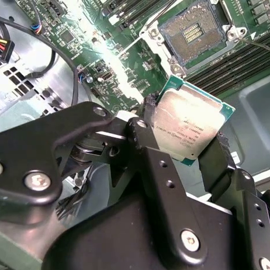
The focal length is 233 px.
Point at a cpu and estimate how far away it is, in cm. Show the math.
Pixel: (190, 125)
Endpoints: (156, 104), (213, 138)
Size in pixels = sqrt((213 - 156)**2 + (138 - 104)**2) = 66 px
Actual size ~ 4.4 cm
Depth = focal length * actual size / size in pixels = 233 * 4.4 / 66 = 15.5 cm
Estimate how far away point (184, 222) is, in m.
0.068
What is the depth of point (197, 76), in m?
0.281
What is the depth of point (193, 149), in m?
0.156
